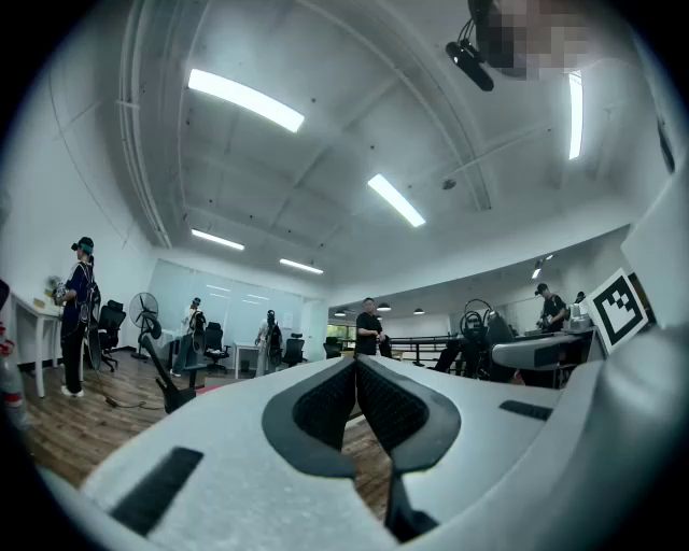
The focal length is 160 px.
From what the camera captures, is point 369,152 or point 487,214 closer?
point 369,152

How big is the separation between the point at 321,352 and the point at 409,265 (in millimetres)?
3942

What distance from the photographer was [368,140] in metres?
2.000

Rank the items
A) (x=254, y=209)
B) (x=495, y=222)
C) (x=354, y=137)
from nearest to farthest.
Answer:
(x=354, y=137) < (x=495, y=222) < (x=254, y=209)

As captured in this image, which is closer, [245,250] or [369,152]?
[369,152]

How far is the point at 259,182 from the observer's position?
8.486 ft

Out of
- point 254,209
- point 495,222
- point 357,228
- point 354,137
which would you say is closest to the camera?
point 354,137

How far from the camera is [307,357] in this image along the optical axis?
544.2cm

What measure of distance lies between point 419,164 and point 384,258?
2591mm

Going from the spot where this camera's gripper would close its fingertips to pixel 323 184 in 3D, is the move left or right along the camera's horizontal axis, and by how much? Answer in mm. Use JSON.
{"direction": "left", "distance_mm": 498}

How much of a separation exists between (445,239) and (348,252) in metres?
3.048

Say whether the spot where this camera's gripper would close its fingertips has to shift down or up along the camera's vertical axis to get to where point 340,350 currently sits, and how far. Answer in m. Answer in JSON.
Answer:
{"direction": "down", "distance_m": 1.788}

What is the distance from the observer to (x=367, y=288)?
4656mm

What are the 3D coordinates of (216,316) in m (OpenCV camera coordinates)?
(-3.438, 1.080, 3.508)

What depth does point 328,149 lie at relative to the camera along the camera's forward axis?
2.201 metres

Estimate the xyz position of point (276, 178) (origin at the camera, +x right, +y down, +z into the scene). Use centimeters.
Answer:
(-138.3, -187.2, 268.8)

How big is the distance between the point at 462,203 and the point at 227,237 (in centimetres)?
623.9

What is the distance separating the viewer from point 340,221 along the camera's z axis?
389.2 centimetres

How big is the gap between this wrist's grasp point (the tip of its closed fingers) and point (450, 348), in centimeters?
277.8

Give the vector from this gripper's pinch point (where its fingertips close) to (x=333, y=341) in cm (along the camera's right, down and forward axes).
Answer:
(-40.4, 166.1, 392.1)

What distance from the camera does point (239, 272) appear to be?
416.7cm

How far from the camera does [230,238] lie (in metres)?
4.240

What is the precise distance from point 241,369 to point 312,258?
396.4cm

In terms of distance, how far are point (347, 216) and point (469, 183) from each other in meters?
2.639

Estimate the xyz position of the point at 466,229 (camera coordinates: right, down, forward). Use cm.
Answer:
(248.6, -97.1, 292.0)

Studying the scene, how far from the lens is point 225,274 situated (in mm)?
3895

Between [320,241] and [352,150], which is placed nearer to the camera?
[352,150]
